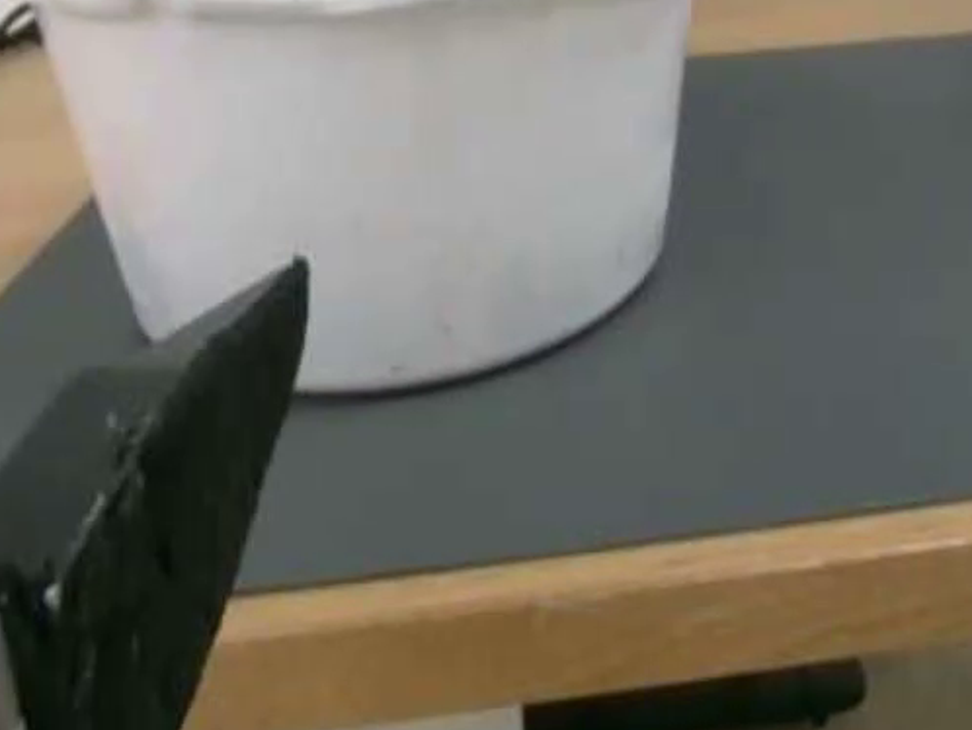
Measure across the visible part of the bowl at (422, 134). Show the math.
Physical span ≈ 18.5 cm
Edges: (87, 167), (678, 109)
Span in the image = √((678 - 87)² + (167 - 109)²) = 594 px
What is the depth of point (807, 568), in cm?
24.0
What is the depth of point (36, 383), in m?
0.305
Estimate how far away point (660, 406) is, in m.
0.287
